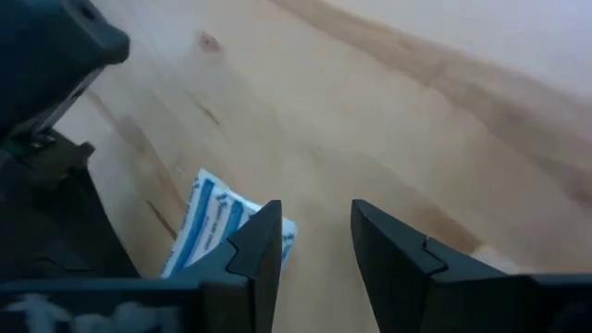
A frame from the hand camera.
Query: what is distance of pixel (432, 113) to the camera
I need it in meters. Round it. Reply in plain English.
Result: The depth of pixel (432, 113) is 0.11 m.
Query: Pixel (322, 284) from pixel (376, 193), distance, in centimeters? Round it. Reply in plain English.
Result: A straight line from pixel (322, 284) to pixel (376, 193) would be 4 cm long.
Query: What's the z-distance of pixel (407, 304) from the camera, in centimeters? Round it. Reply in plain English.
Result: From the viewpoint of this photo, pixel (407, 304) is 7 cm away.
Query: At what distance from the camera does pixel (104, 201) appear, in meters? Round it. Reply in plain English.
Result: Pixel (104, 201) appears at a camera distance of 0.17 m.
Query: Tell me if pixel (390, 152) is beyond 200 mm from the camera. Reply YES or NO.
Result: NO.
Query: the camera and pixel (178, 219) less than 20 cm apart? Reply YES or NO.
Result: YES.
